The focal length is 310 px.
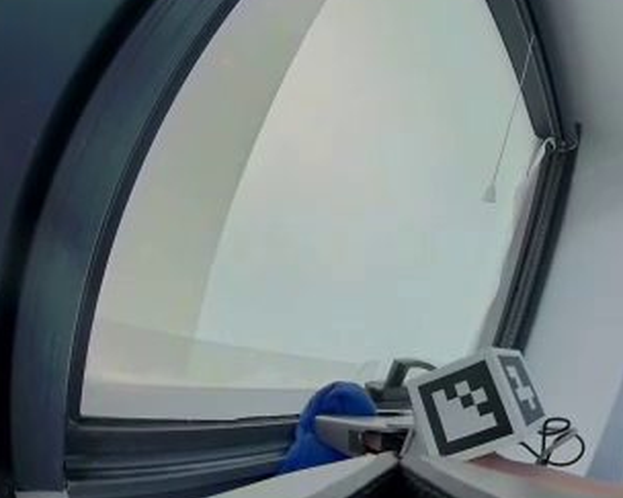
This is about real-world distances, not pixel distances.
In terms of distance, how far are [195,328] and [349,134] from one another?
24.9cm

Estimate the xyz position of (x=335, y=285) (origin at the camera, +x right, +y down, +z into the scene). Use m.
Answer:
(0.026, 0.042, 0.358)

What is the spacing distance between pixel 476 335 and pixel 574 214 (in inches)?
17.39

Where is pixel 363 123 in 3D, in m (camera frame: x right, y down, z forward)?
(0.054, -0.143, 0.345)

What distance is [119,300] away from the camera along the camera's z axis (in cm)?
22.7

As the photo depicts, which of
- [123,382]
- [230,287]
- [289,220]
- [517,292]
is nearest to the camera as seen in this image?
[123,382]

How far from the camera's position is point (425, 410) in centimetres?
17.3

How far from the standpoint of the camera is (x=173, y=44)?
0.497 ft

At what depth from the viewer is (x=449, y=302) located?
0.53m

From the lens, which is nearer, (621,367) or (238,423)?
(238,423)

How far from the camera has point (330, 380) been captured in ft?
1.23

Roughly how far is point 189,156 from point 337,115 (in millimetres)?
157

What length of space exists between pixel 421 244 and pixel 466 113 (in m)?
0.25

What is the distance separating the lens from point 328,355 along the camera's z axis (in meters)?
0.37

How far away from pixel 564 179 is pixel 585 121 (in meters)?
0.22

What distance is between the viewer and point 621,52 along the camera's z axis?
0.43 meters

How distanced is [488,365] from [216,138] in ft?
0.87

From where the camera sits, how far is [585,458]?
415 mm

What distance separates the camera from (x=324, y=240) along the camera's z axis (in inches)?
13.41

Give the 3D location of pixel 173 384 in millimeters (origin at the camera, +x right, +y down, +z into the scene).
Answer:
(-126, 113, 256)

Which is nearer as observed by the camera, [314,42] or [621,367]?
[314,42]

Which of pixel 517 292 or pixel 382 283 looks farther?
pixel 517 292

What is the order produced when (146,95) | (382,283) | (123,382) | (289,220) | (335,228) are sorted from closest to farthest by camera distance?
(146,95)
(123,382)
(289,220)
(335,228)
(382,283)
